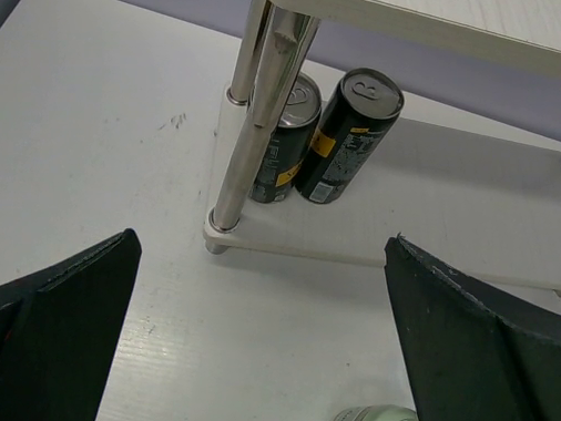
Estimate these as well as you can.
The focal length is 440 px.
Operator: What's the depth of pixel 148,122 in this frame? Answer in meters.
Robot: About 0.526m.
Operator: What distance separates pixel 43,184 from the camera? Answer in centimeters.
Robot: About 46.1cm.
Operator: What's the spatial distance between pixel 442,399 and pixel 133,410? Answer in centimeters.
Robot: About 37.0cm.
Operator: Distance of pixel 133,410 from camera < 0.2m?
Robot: Nope.
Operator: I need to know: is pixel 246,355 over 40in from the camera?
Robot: Nope.
